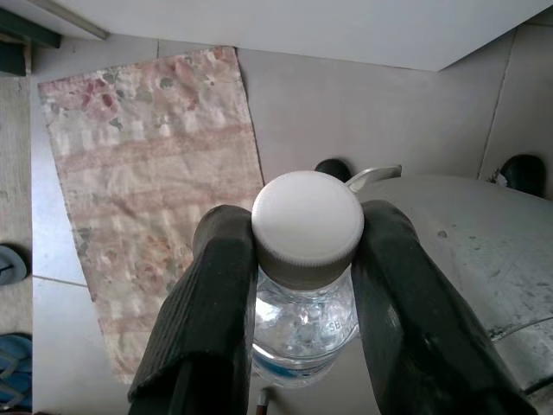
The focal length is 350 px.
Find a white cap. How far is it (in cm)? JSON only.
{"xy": [308, 220], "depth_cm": 8.3}
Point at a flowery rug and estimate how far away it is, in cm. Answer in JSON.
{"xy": [152, 138], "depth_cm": 66.5}
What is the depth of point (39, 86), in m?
0.67
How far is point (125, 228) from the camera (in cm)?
70.6
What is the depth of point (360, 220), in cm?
8.3
